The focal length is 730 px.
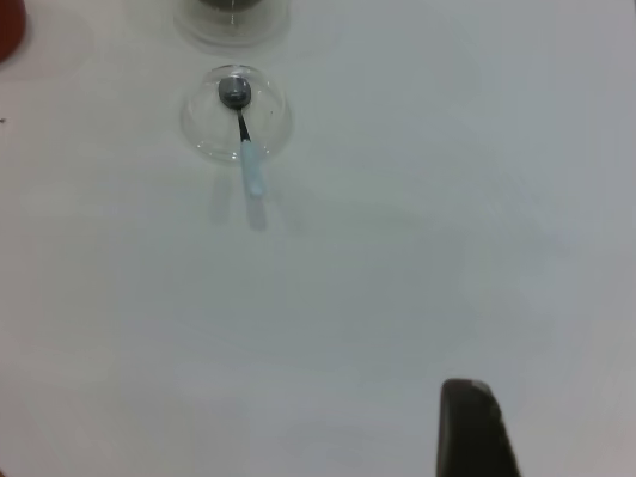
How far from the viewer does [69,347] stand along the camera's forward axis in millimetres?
471

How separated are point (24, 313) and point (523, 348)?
1.092ft

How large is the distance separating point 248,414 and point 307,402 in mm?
39

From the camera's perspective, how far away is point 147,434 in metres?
0.45

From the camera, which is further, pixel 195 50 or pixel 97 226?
pixel 195 50

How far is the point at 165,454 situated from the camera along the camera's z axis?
0.44 m

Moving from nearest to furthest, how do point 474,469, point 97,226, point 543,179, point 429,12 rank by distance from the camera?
point 474,469 → point 97,226 → point 543,179 → point 429,12

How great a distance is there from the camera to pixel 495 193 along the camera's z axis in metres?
0.56

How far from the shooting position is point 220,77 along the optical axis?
592 millimetres

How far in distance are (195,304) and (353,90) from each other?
8.94 inches

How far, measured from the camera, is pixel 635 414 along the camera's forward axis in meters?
0.48

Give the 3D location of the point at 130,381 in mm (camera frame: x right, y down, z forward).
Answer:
(-118, 91, 464)

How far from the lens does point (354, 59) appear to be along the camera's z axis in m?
0.62

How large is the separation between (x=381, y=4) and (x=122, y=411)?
1.357 ft

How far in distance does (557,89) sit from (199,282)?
1.134ft

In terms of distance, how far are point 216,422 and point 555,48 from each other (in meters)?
0.43

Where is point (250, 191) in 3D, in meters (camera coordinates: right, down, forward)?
(-0.050, -0.035, 0.542)

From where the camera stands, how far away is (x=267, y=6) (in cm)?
61.3

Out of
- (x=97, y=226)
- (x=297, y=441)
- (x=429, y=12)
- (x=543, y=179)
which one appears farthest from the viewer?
(x=429, y=12)

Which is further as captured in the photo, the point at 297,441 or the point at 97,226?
the point at 97,226

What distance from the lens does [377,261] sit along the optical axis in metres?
0.52

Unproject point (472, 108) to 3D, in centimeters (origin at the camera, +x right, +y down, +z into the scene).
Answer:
(12.8, -10.8, 60.1)
